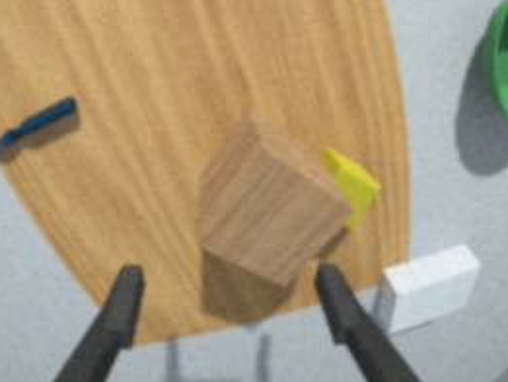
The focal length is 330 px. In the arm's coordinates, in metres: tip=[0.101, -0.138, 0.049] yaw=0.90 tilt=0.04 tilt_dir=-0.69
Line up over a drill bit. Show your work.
Drill bit: pixel (30, 125)
Where the gripper would land: (228, 243)
Gap right in the image ~ -0.118 m
Gap up in the image ~ 0.043 m
Image right, in the arm's axes = (cos(yaw), sin(yaw)) = (cos(0.90), sin(0.90)) = (0.622, 0.783)
Image up, in the arm's axes = (-sin(yaw), cos(yaw)) = (-0.783, 0.622)
Move = gap right * image right + gap up * image up = -0.118 * (0.622, 0.783) + 0.043 * (-0.783, 0.622) = (-0.107, -0.066) m
Target = tip + move = (0.101, -0.138) + (-0.107, -0.066) = (-0.006, -0.204) m
Length of the move = sqrt((-0.107)**2 + (-0.066)**2) = 0.126 m
Already lined up (within 0.02 m)? 0.126 >= 0.02, so no
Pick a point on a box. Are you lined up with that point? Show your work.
Box: pixel (427, 287)
Where the gripper would land: (228, 243)
Gap right in the image ~ 0.171 m
Gap up in the image ~ -0.082 m
Image right, in the arm's axes = (cos(yaw), sin(yaw)) = (cos(0.90), sin(0.90)) = (0.622, 0.783)
Image up, in the arm's axes = (-sin(yaw), cos(yaw)) = (-0.783, 0.622)
Move = gap right * image right + gap up * image up = 0.171 * (0.622, 0.783) + (-0.082) * (-0.783, 0.622) = (0.171, 0.083) m
Target = tip + move = (0.101, -0.138) + (0.171, 0.083) = (0.272, -0.055) m
Length of the move = sqrt(0.171**2 + 0.083**2) = 0.190 m
Lined up (within 0.02 m)? 0.190 >= 0.02, so no
